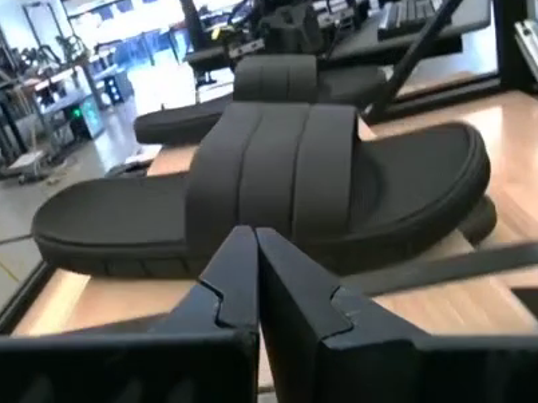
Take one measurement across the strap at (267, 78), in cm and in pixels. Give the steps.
Actual size ≈ 7.2 cm
Edges: (236, 78), (317, 78)
Size in the image = 317 - 236 = 81 px
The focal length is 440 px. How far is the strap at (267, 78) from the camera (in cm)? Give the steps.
Depth = focal length · actual size / size in the image = 440 · 7.2 / 81 = 39.1 cm
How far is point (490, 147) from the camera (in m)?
0.55
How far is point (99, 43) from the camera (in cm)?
500.5
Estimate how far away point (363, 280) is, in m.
0.14
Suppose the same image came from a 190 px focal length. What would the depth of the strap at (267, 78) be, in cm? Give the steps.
Depth = focal length · actual size / size in the image = 190 · 7.2 / 81 = 16.9 cm
